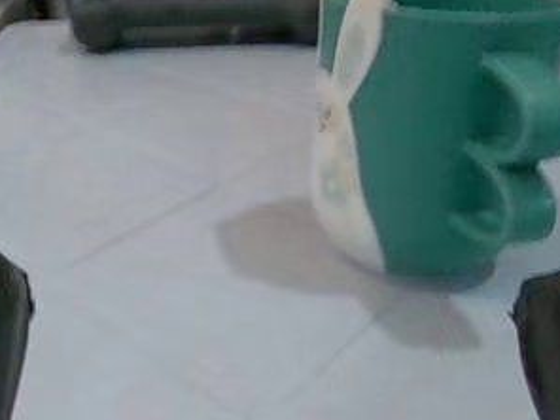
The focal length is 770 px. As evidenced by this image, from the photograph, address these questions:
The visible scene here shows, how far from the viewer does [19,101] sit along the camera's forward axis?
468mm

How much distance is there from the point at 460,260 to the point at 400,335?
0.120 ft

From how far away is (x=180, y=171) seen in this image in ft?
1.220

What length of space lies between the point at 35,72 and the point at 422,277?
1.147 feet

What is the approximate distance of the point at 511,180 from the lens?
0.236 metres

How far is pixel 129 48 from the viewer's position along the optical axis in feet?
1.973

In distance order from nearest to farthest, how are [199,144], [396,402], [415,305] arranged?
[396,402], [415,305], [199,144]

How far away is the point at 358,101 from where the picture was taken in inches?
10.21

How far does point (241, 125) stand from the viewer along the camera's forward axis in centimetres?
43.8

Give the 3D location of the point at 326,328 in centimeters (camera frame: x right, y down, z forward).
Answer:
(1.5, 3.9, 25.5)

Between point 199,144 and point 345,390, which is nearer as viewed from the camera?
point 345,390

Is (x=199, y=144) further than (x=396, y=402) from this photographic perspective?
Yes

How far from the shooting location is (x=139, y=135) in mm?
419

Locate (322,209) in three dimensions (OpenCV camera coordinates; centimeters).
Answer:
(1.5, 0.0, 28.9)

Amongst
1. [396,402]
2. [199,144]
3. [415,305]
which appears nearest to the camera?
[396,402]

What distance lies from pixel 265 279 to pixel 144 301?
0.151ft

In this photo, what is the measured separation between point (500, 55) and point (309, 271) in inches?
3.96

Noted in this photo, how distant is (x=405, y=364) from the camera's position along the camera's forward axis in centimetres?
23.9

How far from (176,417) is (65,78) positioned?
366 mm

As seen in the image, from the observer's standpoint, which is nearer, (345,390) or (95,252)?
(345,390)

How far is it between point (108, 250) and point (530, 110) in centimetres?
15.8

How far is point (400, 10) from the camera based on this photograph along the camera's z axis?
0.790 feet

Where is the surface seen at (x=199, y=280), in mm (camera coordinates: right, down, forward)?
(-29, 26, 277)
